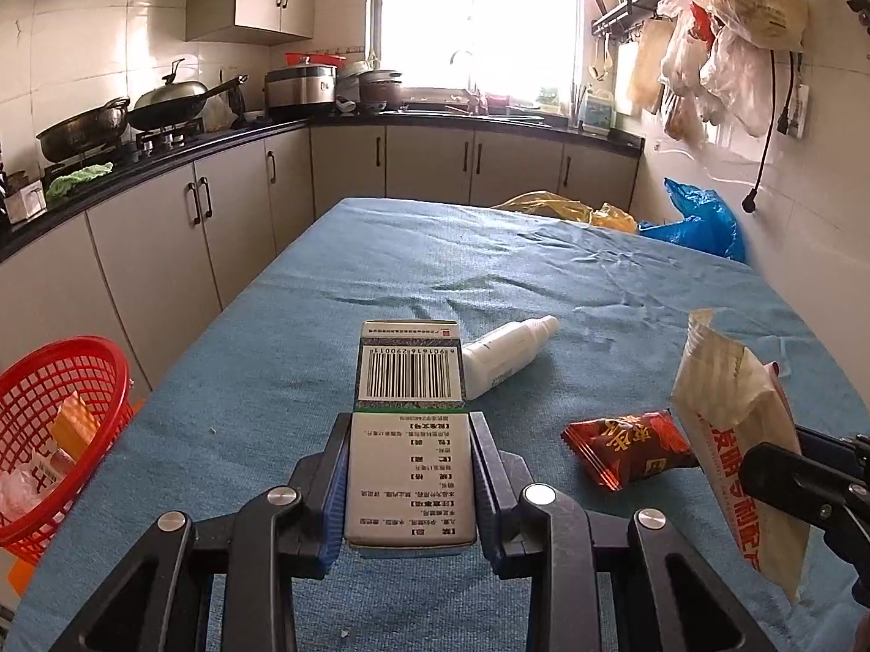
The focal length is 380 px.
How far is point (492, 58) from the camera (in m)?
1.638
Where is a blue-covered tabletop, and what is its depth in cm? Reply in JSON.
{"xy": [536, 273], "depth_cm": 35.6}
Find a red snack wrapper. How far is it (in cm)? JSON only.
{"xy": [627, 448], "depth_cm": 15.1}
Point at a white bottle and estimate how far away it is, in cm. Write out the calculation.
Pixel: (506, 353)
Endpoints: (494, 329), (519, 371)
Size in pixels = sqrt((519 - 494)^2 + (371 - 329)^2) = 49 px
Actual size ≈ 3.0 cm
Distance = focal length * actual size / size in pixels = 380 * 3.0 / 49 = 23.3 cm
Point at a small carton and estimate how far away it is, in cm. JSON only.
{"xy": [411, 439], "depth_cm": 10.3}
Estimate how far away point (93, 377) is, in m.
0.241
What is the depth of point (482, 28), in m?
1.553
